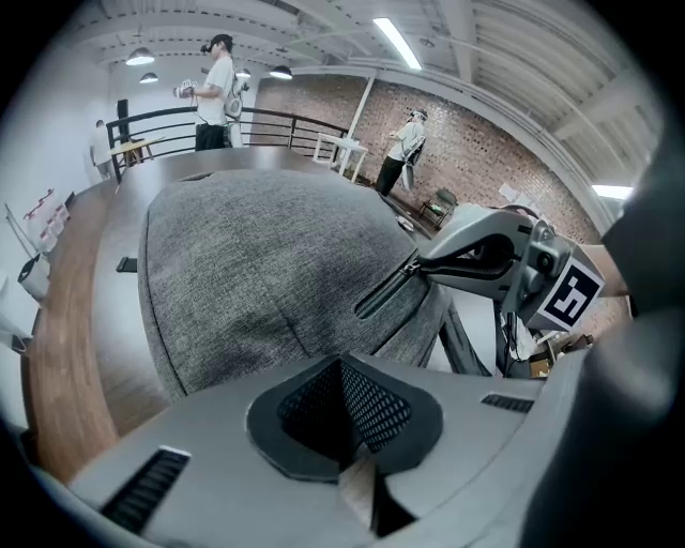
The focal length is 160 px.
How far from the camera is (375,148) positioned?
329.2 centimetres

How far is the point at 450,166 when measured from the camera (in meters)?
2.588

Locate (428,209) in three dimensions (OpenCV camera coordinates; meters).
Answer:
(1.894, -1.294, 3.136)

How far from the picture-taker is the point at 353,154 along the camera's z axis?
3.416 metres

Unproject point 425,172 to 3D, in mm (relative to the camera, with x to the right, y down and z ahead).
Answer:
(1809, -2061, 2943)

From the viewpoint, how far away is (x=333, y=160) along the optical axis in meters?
3.420

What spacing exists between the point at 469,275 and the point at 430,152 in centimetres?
394.0

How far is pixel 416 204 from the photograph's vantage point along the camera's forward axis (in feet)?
10.974

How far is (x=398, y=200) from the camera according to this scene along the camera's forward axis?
3557 millimetres

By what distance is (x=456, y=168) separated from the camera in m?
2.533

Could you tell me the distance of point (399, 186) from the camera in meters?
3.411

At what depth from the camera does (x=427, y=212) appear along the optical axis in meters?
3.168

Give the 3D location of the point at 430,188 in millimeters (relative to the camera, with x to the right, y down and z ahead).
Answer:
(1931, -1724, 3017)
